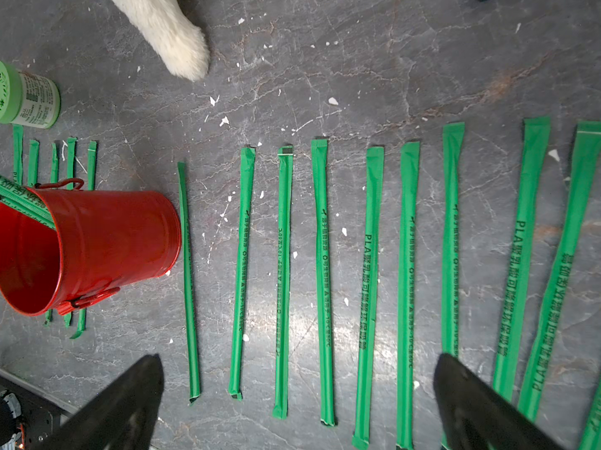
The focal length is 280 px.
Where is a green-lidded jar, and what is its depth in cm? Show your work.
Position in the image: (17, 95)
Opposite edges: (10, 123), (28, 73)
Apparent span = √((28 - 10)² + (123 - 73)²) = 53 px
Real span ≈ 6.1 cm
Depth = focal length · real span / apparent span = 280 · 6.1 / 53 = 32.2 cm
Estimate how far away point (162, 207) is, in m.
0.295
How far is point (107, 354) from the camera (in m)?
0.353
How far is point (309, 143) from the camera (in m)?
0.250
